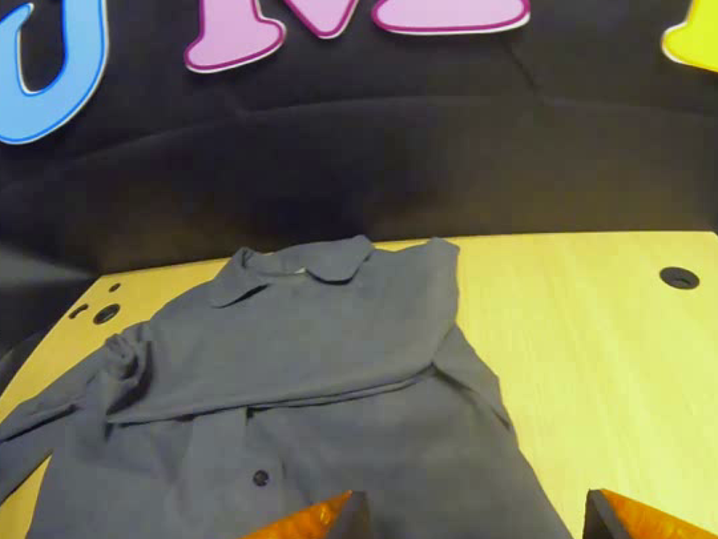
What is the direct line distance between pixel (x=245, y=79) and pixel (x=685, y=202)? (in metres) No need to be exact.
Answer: 0.63 m
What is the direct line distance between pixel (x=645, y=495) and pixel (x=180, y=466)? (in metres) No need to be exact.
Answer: 0.38 m
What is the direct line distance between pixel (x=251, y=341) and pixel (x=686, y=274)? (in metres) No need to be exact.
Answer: 0.56 m
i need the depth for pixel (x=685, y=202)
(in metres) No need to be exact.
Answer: 0.49 m
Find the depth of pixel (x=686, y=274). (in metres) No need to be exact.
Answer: 0.44 m
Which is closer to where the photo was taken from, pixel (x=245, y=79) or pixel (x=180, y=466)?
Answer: pixel (x=180, y=466)
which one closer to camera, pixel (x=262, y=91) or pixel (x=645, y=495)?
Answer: pixel (x=645, y=495)
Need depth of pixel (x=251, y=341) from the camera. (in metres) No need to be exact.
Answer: 0.47 m
